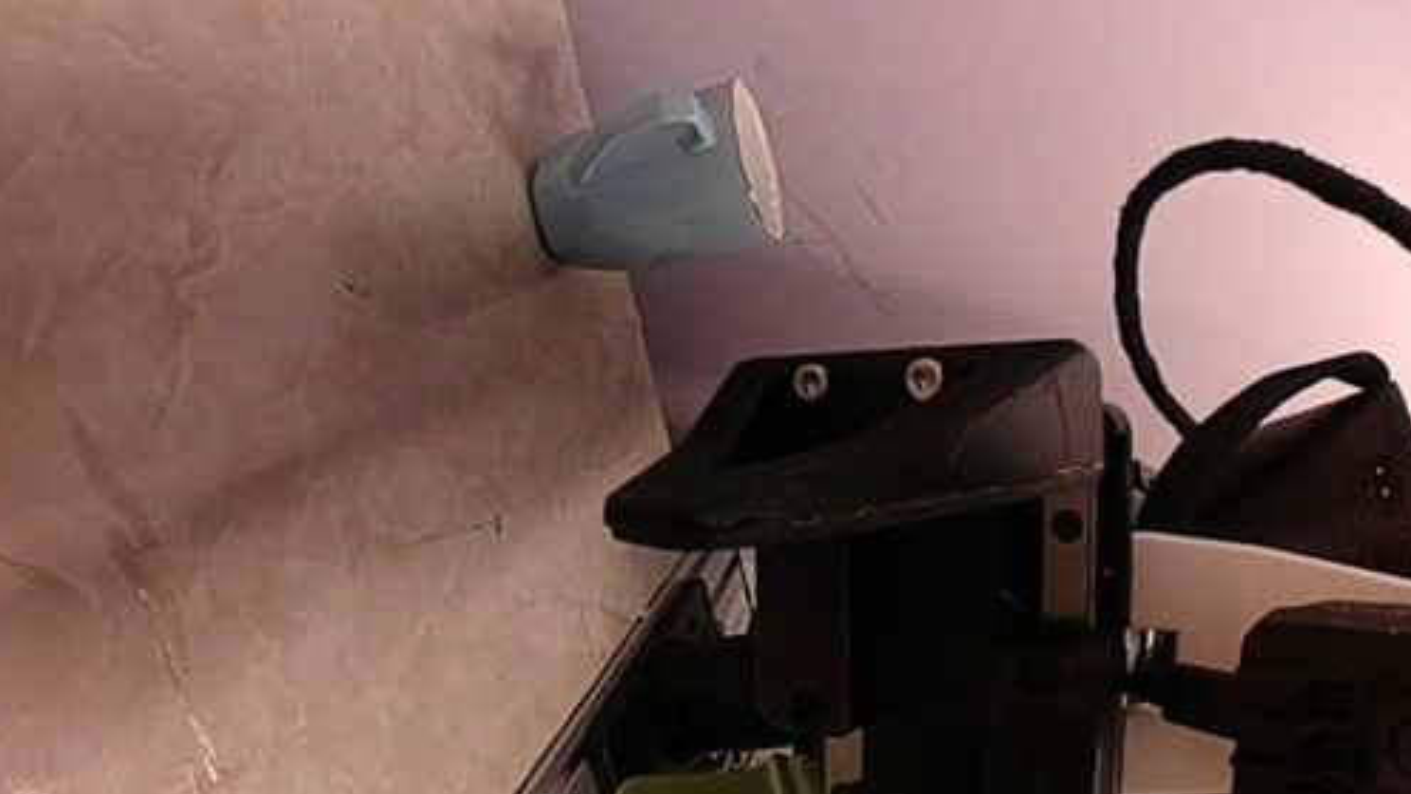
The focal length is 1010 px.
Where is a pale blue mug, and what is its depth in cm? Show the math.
Location: (652, 183)
Edges: (638, 100), (667, 259)
Size in the image = √((667 − 638)² + (259 − 100)²) = 162 px
Real size ≈ 7.9 cm
Distance = focal length × real size / size in the image = 1010 × 7.9 / 162 = 49.3 cm
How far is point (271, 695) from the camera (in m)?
0.25
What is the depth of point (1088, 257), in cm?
63.5
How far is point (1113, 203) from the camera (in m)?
0.62
